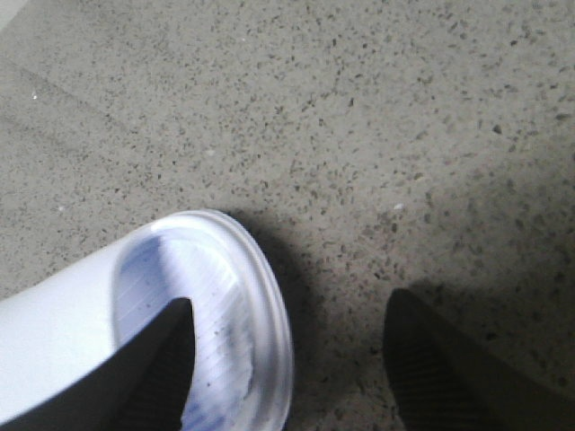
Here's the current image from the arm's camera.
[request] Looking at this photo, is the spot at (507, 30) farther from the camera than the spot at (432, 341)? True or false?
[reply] true
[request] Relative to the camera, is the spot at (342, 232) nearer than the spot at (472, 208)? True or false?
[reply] false
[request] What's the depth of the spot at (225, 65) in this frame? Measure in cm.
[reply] 21.4
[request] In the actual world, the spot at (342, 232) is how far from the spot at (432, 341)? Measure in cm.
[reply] 6.7
